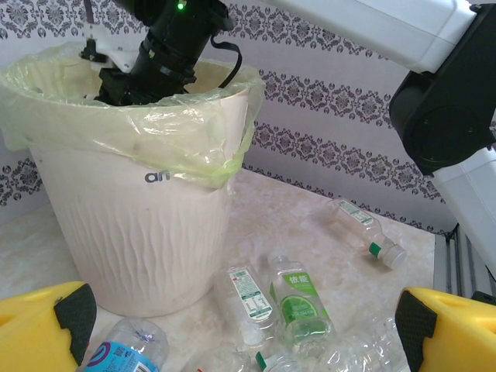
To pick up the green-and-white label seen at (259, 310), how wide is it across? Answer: About 1.1 in across.
